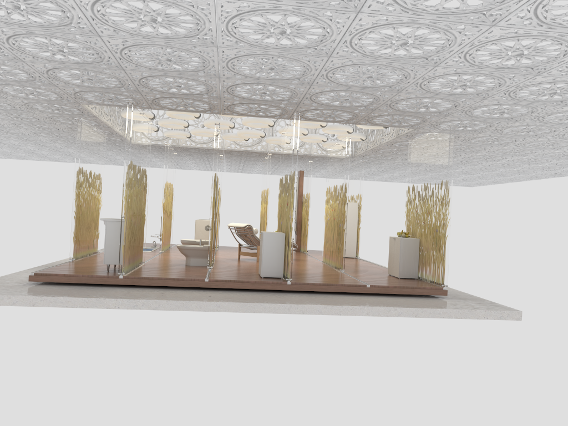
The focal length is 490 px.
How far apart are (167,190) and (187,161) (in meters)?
5.75

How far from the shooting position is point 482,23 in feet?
14.3

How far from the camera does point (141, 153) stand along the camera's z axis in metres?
8.12

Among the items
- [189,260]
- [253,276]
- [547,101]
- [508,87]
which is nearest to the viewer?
[508,87]

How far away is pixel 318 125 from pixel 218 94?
3.78 m

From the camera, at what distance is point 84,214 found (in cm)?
939

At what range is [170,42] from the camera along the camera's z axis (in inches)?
208

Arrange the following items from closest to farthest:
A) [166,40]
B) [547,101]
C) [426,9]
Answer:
1. [426,9]
2. [166,40]
3. [547,101]

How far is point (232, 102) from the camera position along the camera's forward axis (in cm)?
795

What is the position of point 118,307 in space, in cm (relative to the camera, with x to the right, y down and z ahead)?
(-212, 121, 631)

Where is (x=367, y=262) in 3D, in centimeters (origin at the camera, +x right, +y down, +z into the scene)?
(202, 120, 1188)

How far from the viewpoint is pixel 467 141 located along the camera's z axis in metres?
10.5

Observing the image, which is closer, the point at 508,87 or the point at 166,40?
the point at 166,40

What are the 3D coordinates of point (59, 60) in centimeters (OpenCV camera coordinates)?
(-278, -190, 611)

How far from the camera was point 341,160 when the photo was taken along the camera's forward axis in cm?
980

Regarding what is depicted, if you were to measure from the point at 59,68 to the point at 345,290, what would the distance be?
5.12 meters

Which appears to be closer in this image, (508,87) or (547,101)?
(508,87)

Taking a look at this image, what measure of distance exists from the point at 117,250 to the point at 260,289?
229 cm

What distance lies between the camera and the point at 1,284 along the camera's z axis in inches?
273

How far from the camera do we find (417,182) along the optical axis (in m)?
9.08

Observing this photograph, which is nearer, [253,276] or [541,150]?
[253,276]

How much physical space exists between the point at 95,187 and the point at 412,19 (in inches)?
302

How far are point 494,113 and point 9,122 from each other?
1003 cm
